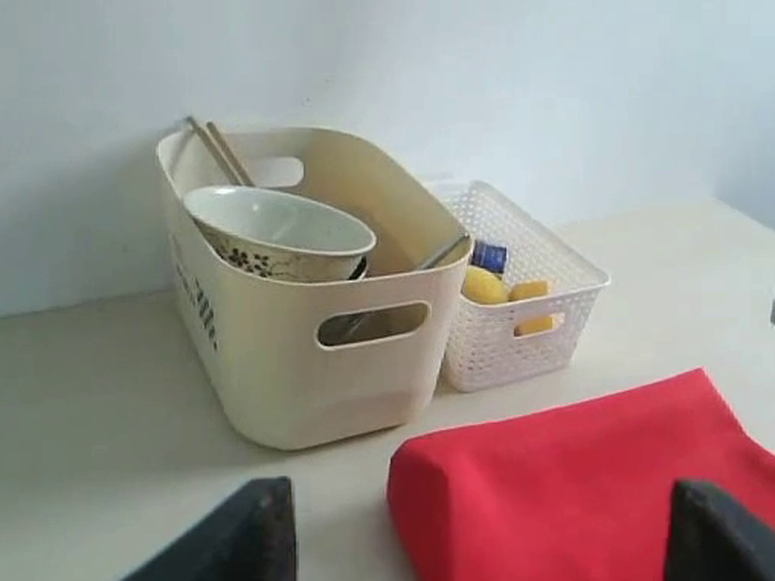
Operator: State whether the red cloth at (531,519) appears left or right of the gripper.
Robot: Right
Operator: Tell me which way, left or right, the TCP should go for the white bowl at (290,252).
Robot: Left
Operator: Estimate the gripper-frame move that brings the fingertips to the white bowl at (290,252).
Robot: Left 116 millimeters / down 43 millimeters / forward 343 millimeters
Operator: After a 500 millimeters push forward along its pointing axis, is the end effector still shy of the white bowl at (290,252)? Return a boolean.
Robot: False
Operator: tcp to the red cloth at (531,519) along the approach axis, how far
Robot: 320 millimeters
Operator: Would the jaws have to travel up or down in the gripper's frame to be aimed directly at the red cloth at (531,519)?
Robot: Down
